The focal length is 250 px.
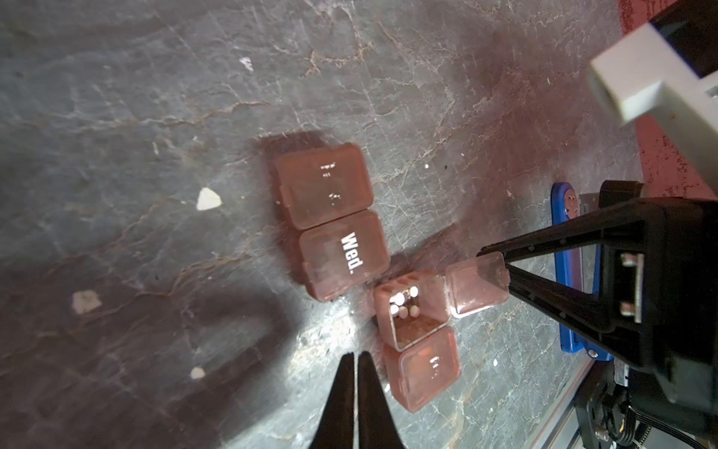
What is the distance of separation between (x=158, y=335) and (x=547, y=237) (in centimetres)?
18.4

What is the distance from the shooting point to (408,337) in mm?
128

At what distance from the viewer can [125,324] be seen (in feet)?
0.291

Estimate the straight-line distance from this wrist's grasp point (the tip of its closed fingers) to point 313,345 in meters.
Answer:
0.034

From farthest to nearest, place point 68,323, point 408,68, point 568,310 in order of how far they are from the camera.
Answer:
point 408,68 → point 568,310 → point 68,323

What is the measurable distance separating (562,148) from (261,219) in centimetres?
31.1

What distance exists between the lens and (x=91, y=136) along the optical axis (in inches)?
3.40

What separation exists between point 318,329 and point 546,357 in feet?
0.752

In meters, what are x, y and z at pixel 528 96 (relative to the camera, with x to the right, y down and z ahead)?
(0.162, -0.111, 0.237)

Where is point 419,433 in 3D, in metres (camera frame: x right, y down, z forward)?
(0.038, 0.118, 0.151)

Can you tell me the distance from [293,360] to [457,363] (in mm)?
88

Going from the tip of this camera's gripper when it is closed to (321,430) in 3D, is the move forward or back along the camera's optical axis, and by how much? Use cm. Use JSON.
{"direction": "back", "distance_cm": 3.2}

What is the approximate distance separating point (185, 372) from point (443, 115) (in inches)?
7.61

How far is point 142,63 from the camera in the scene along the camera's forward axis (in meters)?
0.094

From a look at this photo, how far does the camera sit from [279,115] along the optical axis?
0.119 m

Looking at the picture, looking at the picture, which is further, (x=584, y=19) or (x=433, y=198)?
(x=584, y=19)

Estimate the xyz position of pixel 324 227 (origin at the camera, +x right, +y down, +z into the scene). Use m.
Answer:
(-0.013, 0.002, 0.103)

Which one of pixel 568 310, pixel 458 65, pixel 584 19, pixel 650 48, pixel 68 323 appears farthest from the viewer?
pixel 584 19

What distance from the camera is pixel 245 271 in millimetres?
109

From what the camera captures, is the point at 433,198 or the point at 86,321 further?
the point at 433,198

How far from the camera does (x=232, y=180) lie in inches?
4.24

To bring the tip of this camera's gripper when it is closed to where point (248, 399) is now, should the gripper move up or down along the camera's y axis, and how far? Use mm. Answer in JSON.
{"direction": "down", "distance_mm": 19}

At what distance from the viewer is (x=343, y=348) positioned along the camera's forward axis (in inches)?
5.10

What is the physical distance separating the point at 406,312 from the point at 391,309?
0.013 metres

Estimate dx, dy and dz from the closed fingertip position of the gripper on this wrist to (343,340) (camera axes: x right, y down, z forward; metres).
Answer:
(-0.006, 0.005, 0.035)

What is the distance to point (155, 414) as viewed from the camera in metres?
0.091

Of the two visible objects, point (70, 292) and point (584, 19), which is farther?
point (584, 19)
